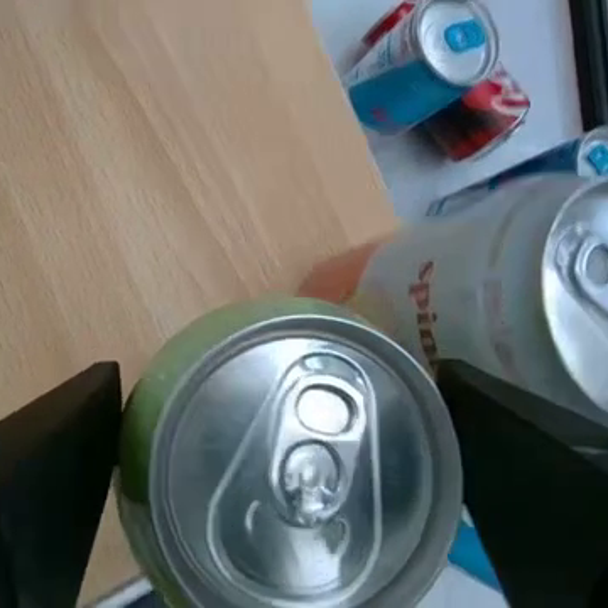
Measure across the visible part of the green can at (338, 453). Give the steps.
Physical size ≈ 5.9 cm
Edges: (122, 453), (458, 453)
Size in pixels = 458 - 122 = 336 px
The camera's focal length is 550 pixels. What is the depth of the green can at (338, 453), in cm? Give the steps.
Distance from the camera = focal length * physical size / size in pixels = 550 * 5.9 / 336 = 9.7 cm
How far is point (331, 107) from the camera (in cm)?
24.2
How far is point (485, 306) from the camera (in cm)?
12.0
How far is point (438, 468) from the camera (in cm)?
9.6
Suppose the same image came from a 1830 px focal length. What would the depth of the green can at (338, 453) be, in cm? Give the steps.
Distance from the camera = focal length * physical size / size in pixels = 1830 * 5.9 / 336 = 32.1 cm
